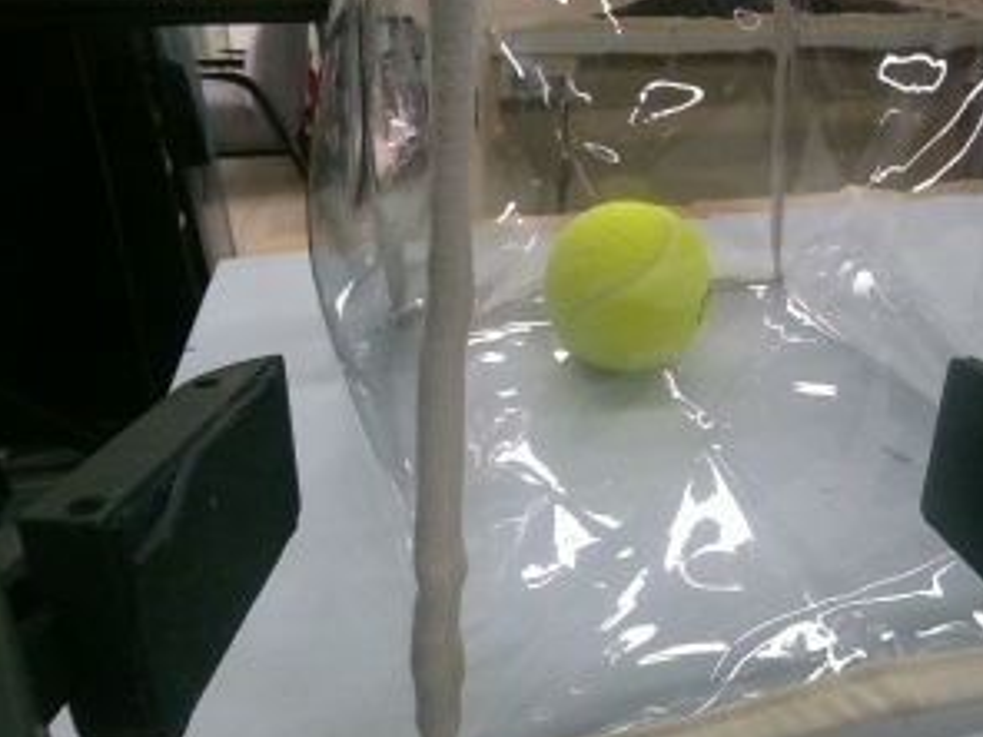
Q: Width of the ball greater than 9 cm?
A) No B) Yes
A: A
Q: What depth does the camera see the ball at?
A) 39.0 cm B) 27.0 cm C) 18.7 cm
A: B
